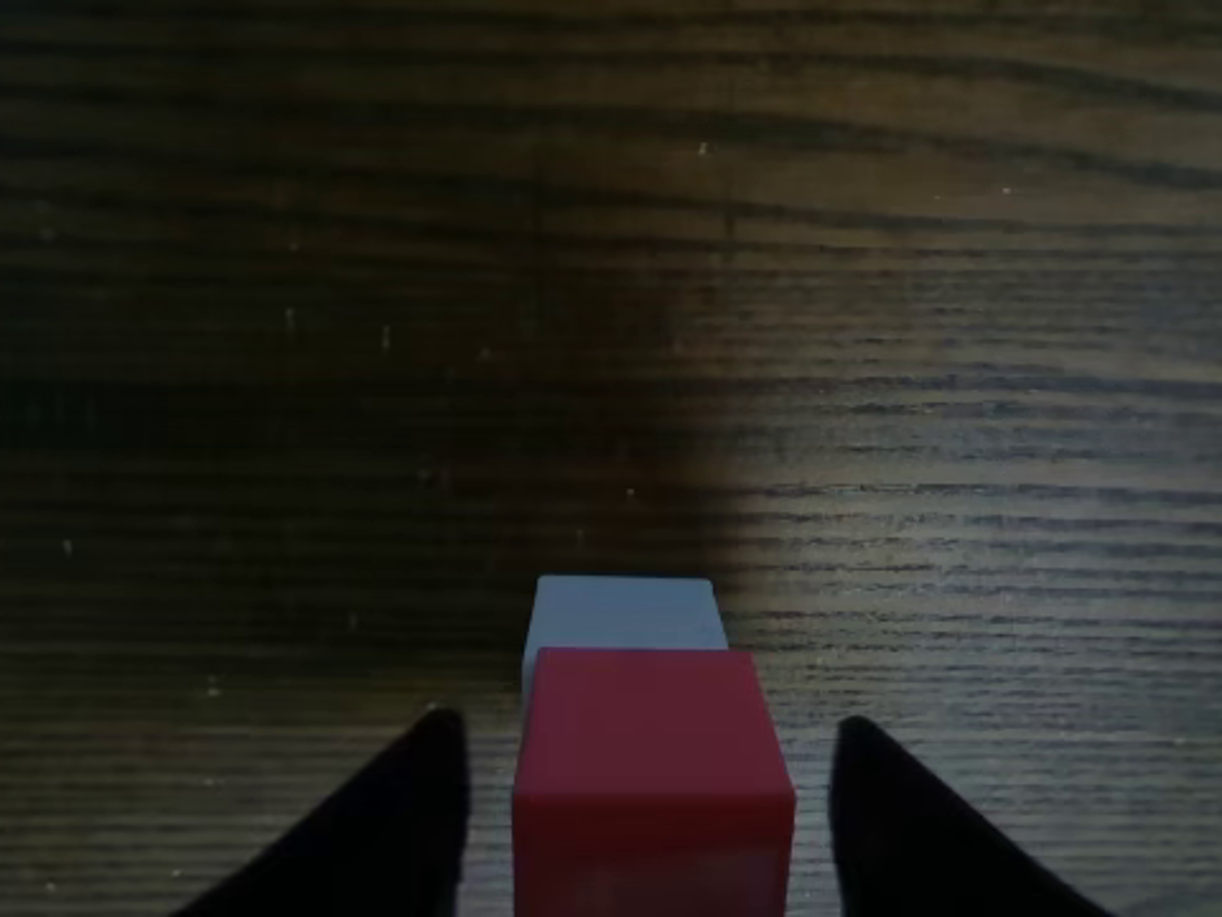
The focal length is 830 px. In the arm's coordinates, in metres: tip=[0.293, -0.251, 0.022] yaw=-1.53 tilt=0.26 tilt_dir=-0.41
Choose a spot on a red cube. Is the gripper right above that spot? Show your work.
Red cube: pixel (655, 790)
Spot straight below the gripper: (640, 766)
Error right in the picture ≈ -0.001 m
Error up in the picture ≈ 0.010 m (as if seen from straight overhead; perspective puts the point's pixel below the landing spot)
Picture right, in the arm's axes = (cos(yaw), sin(yaw)) = (cos(-1.53), sin(-1.53)) = (0.041, -0.999)
Picture up, in the arm's axes = (-sin(yaw), cos(yaw)) = (0.999, 0.041)
Move = error right * picture right + error up * picture up = -0.001 * (0.041, -0.999) + 0.010 * (0.999, 0.041) = (0.010, 0.001) m
Target = tip + move = (0.293, -0.251) + (0.010, 0.001) = (0.303, -0.250) m
Length of the move = sqrt(0.010^2 + 0.001^2) = 0.010 m
Lined up (within 0.02 m)? 0.010 < 0.02, so yes
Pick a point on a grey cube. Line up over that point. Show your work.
Grey cube: pixel (625, 612)
Spot straight below the gripper: (640, 766)
Error right in the picture ≈ -0.002 m
Error up in the picture ≈ 0.011 m
Picture right, in the arm's axes = (cos(yaw), sin(yaw)) = (cos(-1.53), sin(-1.53)) = (0.041, -0.999)
Picture up, in the arm's axes = (-sin(yaw), cos(yaw)) = (0.999, 0.041)
Move = error right * picture right + error up * picture up = -0.002 * (0.041, -0.999) + 0.011 * (0.999, 0.041) = (0.011, 0.002) m
Target = tip + move = (0.293, -0.251) + (0.011, 0.002) = (0.304, -0.249) m
Length of the move = sqrt(0.011^2 + 0.002^2) = 0.011 m
Already lined up (within 0.02 m)? 0.011 < 0.02, so yes
